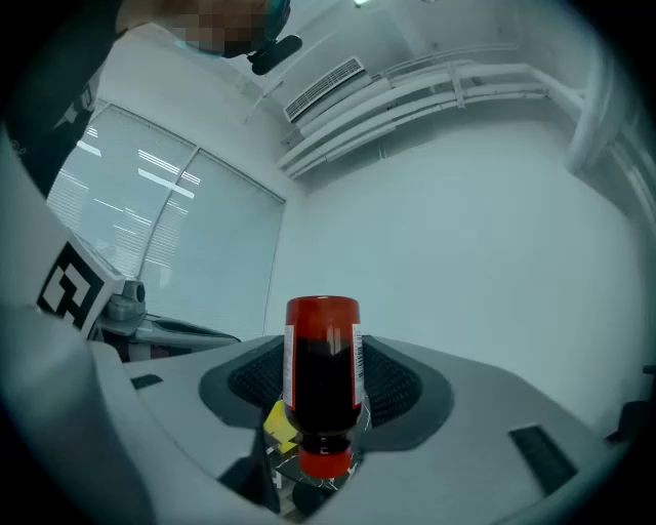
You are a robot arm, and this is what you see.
(1) The small bottle located at (323, 369): less than 170 millimeters from camera? Reply YES or NO.
Solution: YES.
(2) What's the front-to-back distance from the surface at (336, 358) to the surface at (299, 155), relative to the camera? Tell me briefly.
Solution: About 1607 millimeters further away.
(3) From the camera, how far is the surface at (198, 228)? Tell me briefly.
Solution: The depth is 1057 millimeters.
(4) What is the distance between the camera and the surface at (203, 211)? Tell me briefly.
Solution: Close to 1096 millimeters.
(5) From where this photo was taken, how far away is the surface at (435, 244)? Tell me briefly.
Solution: Its depth is about 915 millimeters.
(6) From this vantage point, how far off is the surface at (268, 237)? Tell me briefly.
Solution: I'd estimate 1582 millimeters.
(7) How far are the small bottle located at (323, 369) and the surface at (262, 280) from each other? Tell me briefly.
Solution: Looks like 1545 millimeters.
